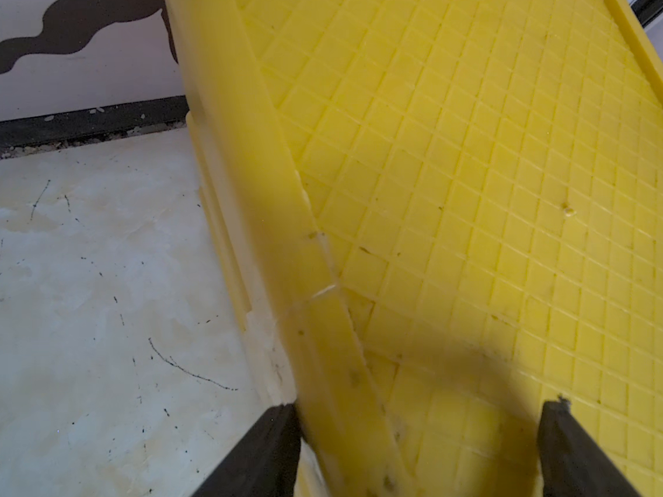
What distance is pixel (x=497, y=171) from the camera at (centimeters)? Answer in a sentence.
From the lens, pixel (x=497, y=171) is about 10.7 centimeters away.

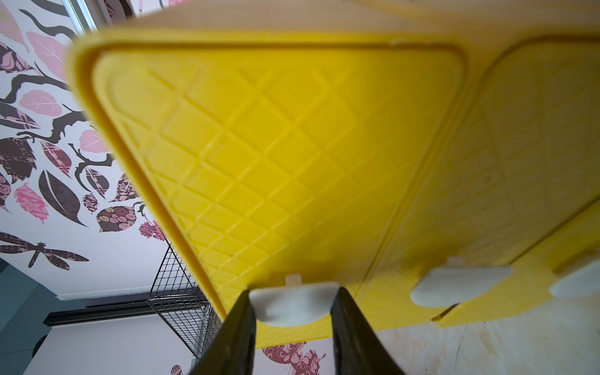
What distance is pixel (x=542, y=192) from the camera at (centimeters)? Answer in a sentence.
From the lens, pixel (x=542, y=192) is about 6.7 centimeters away.

